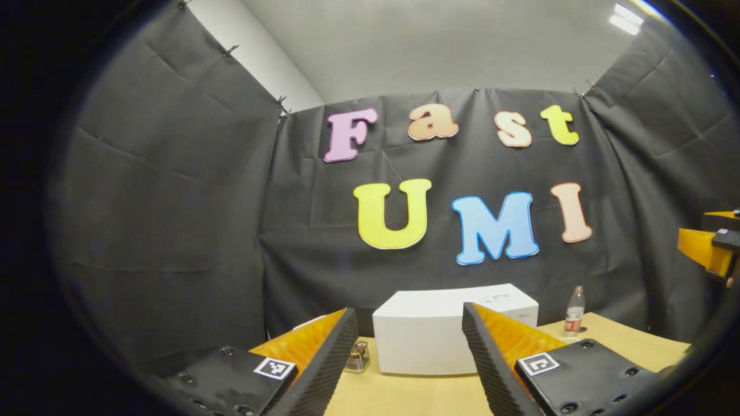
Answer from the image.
In this image, pixel (354, 37) is behind pixel (437, 164) by roughly 0.8 metres.
Comparing pixel (339, 150) with pixel (383, 81), the nearer to the camera is pixel (339, 150).
Pixel (328, 66) is farther from the camera than pixel (400, 271) by 1.3 metres.
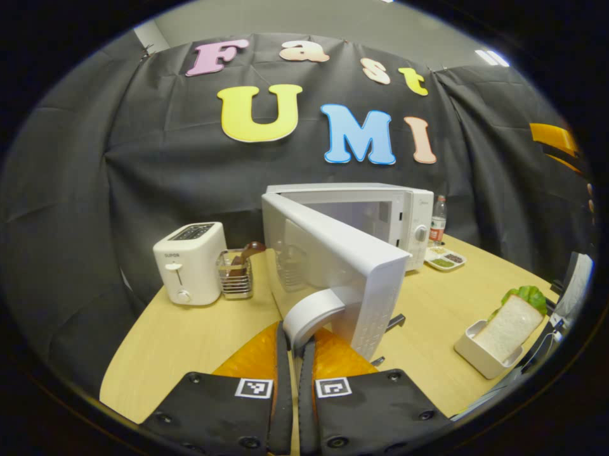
In this image, pixel (328, 168) is behind pixel (434, 346) by roughly 0.6 metres.
Comparing pixel (270, 185) with pixel (416, 171), the nearer to the camera is pixel (270, 185).
Pixel (458, 177) is farther from the camera than pixel (225, 281) by 0.5 metres.
